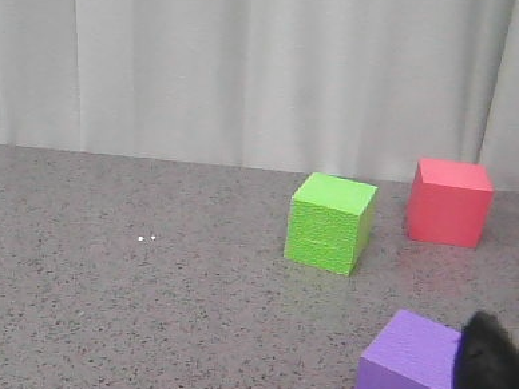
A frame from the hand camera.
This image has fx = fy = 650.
If this photo were rotated a quarter turn clockwise, would the smooth block @ (452, 191) end up above or below the pebbled block @ (331, 218)? Return JSON.
Answer:
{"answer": "below"}
If this image were projected onto a thin translucent screen, which side of the pebbled block @ (331, 218) would the smooth block @ (452, 191) seem to be on, left or right, to someone standing beside the projector? Return JSON.
Answer:
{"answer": "right"}
